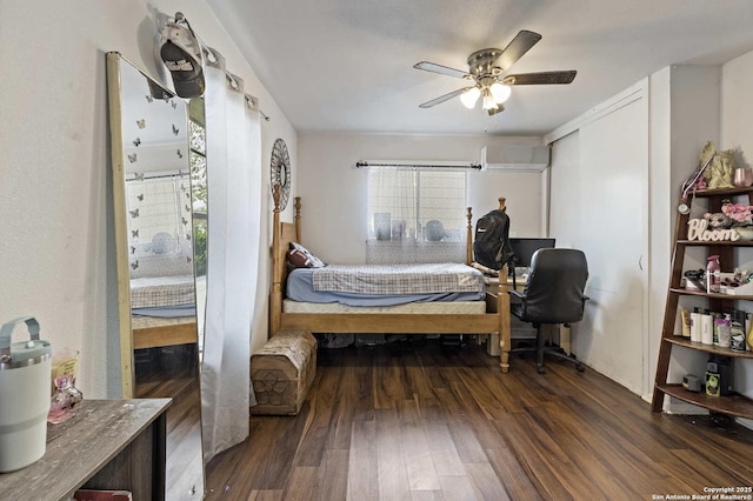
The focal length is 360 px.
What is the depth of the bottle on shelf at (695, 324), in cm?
235.9
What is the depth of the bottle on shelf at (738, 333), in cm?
218.9
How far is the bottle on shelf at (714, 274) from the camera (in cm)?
227.0
